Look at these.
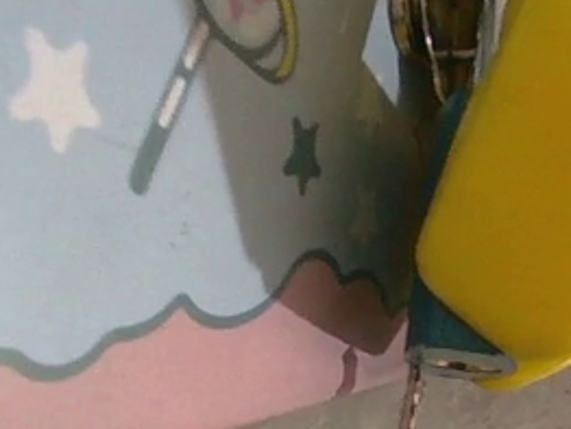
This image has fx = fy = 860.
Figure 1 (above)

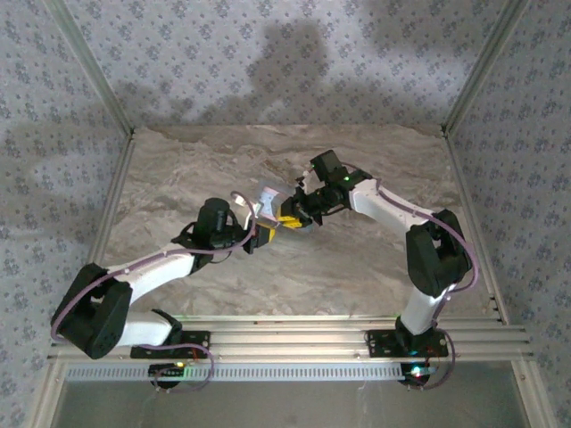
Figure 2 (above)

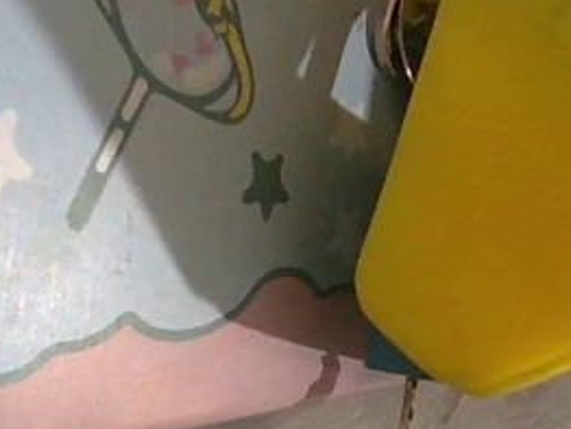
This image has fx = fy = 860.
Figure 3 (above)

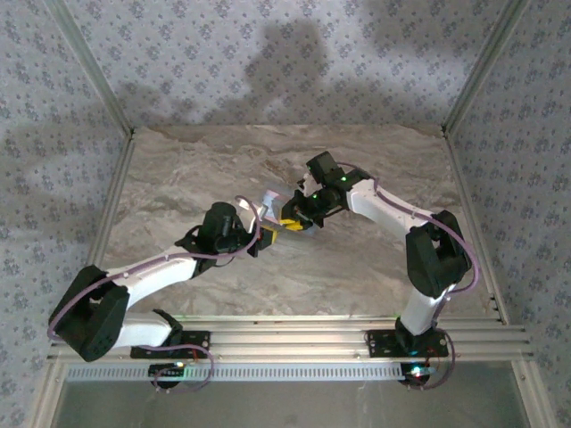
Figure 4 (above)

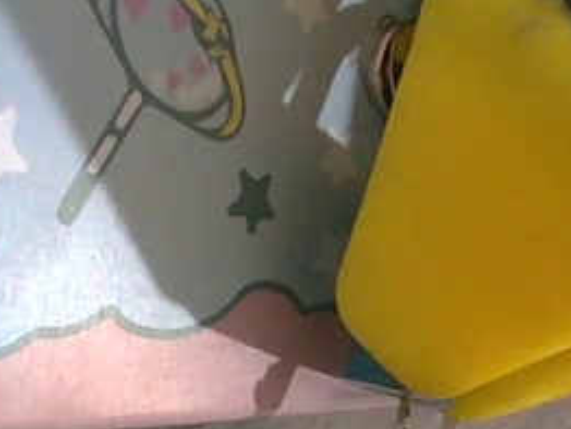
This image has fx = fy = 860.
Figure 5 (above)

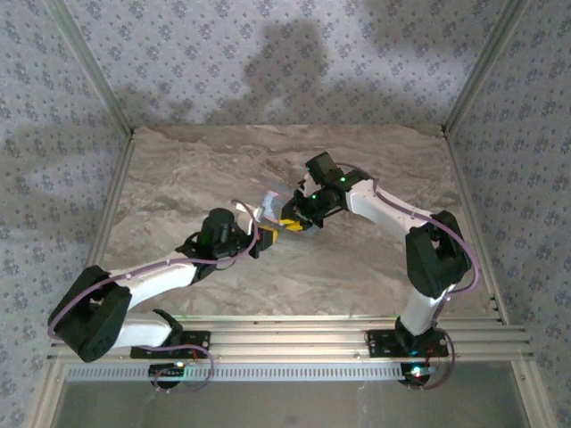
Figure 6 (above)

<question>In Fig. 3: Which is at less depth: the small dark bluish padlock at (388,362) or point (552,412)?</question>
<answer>For the small dark bluish padlock at (388,362) versus point (552,412), closer to the camera is the small dark bluish padlock at (388,362).</answer>
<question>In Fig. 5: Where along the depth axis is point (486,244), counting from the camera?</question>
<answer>The camera sees point (486,244) at a depth of 3.0 inches.</answer>
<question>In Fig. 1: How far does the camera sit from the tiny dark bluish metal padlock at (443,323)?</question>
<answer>The range from the camera to the tiny dark bluish metal padlock at (443,323) is 3.0 inches.</answer>
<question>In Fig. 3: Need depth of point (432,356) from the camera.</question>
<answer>The distance from the camera to point (432,356) is 3.0 inches.</answer>
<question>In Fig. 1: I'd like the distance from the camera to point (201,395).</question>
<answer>The distance from the camera to point (201,395) is 2.6 inches.</answer>
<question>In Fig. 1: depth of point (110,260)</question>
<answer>Seen from the camera, point (110,260) lies at a depth of 2.3 inches.</answer>
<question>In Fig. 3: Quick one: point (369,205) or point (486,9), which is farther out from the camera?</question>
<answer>Of the two, point (486,9) and point (369,205), the farther is point (369,205).</answer>
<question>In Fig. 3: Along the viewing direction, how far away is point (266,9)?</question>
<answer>The camera's distance to point (266,9) comes out to 3.2 inches.</answer>
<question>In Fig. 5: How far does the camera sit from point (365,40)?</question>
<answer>The estimated depth of point (365,40) from the camera is 4.0 inches.</answer>
